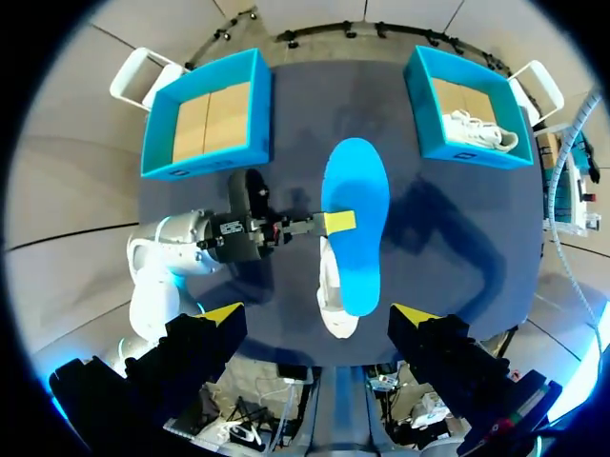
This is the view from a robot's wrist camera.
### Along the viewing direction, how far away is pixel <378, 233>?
24.7 cm.

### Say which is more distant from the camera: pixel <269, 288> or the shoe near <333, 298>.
Pixel <269, 288>.

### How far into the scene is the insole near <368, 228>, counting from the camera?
24.5 cm.

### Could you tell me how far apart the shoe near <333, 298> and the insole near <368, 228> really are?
24.8 cm.

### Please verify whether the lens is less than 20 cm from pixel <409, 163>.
Nope.

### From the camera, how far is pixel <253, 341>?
57.7 cm.

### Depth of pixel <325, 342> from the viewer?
55.3 cm.

